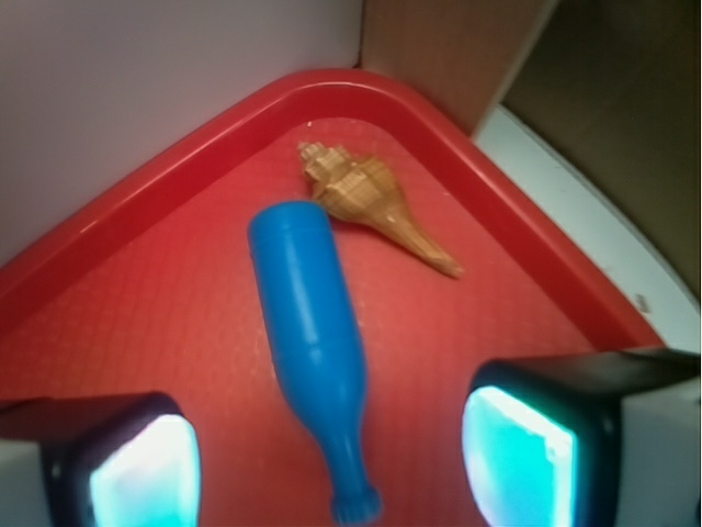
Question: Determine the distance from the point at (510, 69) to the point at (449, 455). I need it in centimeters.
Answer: 14.7 centimeters

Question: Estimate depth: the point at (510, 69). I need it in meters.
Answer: 0.127 meters

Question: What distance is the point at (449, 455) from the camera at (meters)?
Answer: 0.138 meters

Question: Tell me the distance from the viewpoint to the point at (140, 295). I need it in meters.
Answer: 0.154 meters

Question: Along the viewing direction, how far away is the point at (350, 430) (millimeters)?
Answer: 120 millimeters

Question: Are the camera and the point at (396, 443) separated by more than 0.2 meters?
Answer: Nope

